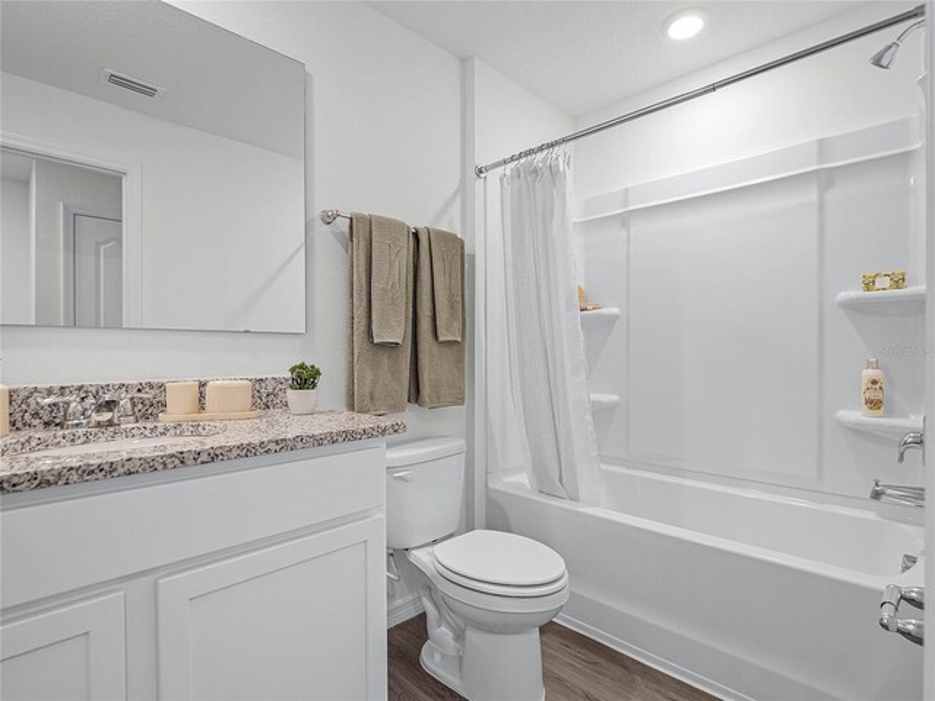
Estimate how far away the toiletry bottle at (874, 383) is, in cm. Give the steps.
Opposite edges: (873, 358), (873, 416)
Real span ≈ 22.2 cm
Span in pixels = 416 - 358 = 58 px
Focal length ≈ 510 px
Distance from the camera = focal length × real span / span in pixels = 510 × 22.2 / 58 = 195.2 cm
